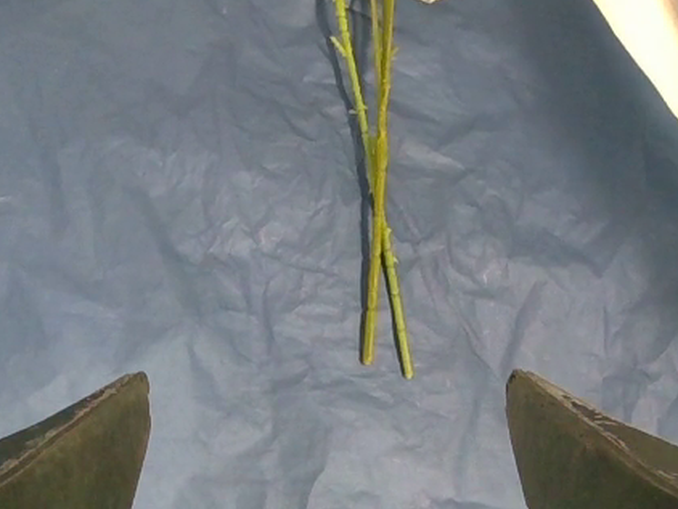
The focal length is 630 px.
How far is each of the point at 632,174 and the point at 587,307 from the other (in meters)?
0.12

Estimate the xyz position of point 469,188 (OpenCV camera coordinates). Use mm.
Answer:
(89, -44, 435)

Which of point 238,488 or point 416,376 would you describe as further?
point 416,376

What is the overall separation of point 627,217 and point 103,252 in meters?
0.37

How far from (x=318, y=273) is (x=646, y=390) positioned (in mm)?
253

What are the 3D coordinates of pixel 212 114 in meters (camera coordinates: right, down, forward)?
(-0.075, -0.082, 0.380)

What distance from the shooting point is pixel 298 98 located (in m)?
0.41

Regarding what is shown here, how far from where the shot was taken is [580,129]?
0.48 metres

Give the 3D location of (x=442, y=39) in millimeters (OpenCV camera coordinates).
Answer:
(73, -151, 459)

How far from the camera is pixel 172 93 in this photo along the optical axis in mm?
374

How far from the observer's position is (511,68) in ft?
1.56

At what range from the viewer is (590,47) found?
1.681ft

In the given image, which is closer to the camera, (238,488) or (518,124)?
(238,488)

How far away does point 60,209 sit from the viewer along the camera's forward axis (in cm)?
33.0

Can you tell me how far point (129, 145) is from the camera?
1.164 ft

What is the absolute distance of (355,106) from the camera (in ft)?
1.36

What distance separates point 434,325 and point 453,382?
0.04m

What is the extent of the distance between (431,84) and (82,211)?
247mm

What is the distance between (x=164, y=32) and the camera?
383mm

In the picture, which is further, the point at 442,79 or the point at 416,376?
the point at 442,79

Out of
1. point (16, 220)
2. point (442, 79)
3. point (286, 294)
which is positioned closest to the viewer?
point (16, 220)

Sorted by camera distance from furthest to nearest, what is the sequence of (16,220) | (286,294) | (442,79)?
(442,79) > (286,294) > (16,220)

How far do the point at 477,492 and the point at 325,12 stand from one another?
32.6 centimetres
